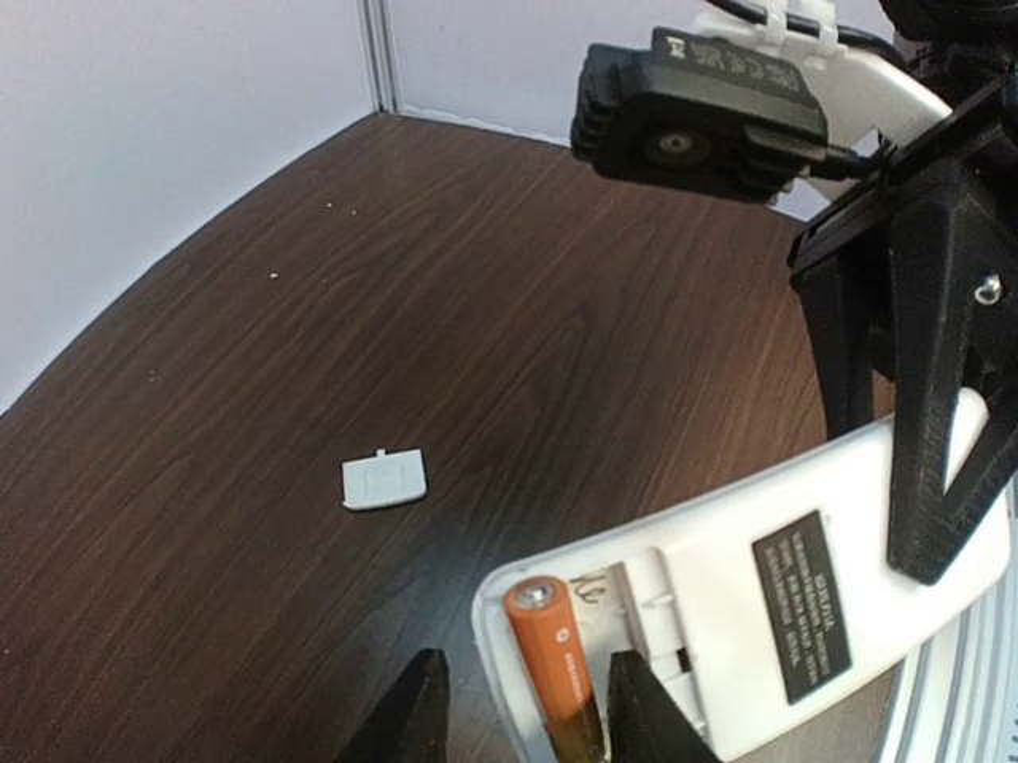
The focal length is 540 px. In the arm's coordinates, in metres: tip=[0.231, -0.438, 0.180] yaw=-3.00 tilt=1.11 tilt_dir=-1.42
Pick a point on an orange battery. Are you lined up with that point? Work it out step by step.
Orange battery: at (538, 608)
Going straight down, the gripper lands at: (529, 674)
Gap right in the image ~ 0.002 m
Gap up in the image ~ 0.007 m
Image right, in the arm's axes = (cos(yaw), sin(yaw)) = (cos(-3.00), sin(-3.00)) = (-0.990, -0.141)
Image up, in the arm's axes = (-sin(yaw), cos(yaw)) = (0.141, -0.990)
Move = gap right * image right + gap up * image up = 0.002 * (-0.990, -0.141) + 0.007 * (0.141, -0.990) = (-0.001, -0.007) m
Goal = tip + move = (0.231, -0.438) + (-0.001, -0.007) = (0.230, -0.445) m
Length of the move = sqrt((-0.001)**2 + (-0.007)**2) = 0.007 m
Lined up (within 0.02 m)? 0.007 < 0.02, so yes
